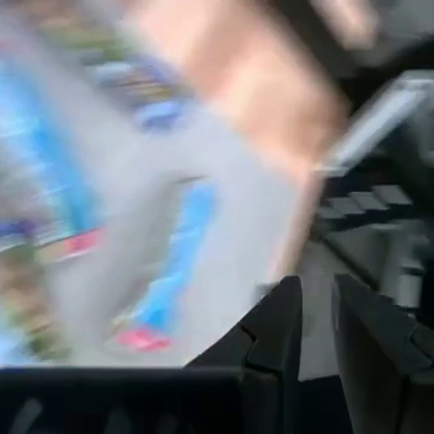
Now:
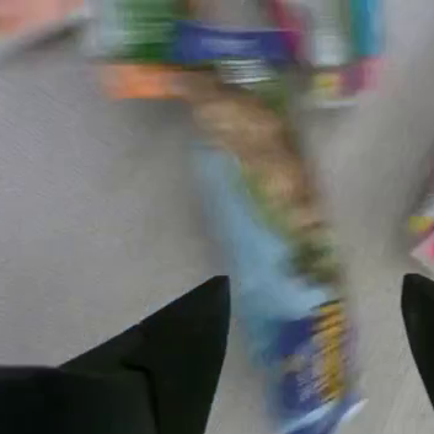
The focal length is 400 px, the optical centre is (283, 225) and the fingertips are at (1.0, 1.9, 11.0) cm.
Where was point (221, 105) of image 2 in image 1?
out of view
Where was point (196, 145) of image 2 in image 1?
out of view
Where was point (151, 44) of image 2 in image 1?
out of view
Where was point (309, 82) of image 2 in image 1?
[46, 247]
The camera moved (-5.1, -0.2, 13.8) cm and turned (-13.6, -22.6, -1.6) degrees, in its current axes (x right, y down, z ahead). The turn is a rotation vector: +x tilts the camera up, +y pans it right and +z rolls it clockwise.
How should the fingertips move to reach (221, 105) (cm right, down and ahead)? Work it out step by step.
Same point in image 1: out of view, so can't triangulate
Depth by eye ≈ 11.3 cm
Right of the camera = (x - centre x) · depth / focal length = (221 - 283) · 11.3 / 400 = -1.8 cm
Down from the camera = (y - centre y) · depth / focal length = (105 - 225) · 11.3 / 400 = -3.4 cm
From the fingertips = (right, down, depth) - fingertips = (-1.8, -3.4, 11.3) - (1.0, 1.9, 11.0) = (-2.8, -5.3, 0.3) cm
Between the fingers? no
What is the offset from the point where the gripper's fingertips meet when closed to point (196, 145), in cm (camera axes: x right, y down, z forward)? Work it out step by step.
Same point in image 1: out of view, so can't triangulate
Depth by eye ≈ 13.2 cm
Right of the camera = (x - centre x) · depth / focal length = (196 - 283) · 13.2 / 400 = -2.9 cm
Down from the camera = (y - centre y) · depth / focal length = (145 - 225) · 13.2 / 400 = -2.6 cm
From the fingertips = (right, down, depth) - fingertips = (-2.9, -2.6, 13.2) - (1.0, 1.9, 11.0) = (-3.9, -4.5, 2.2) cm
Between the fingers? no
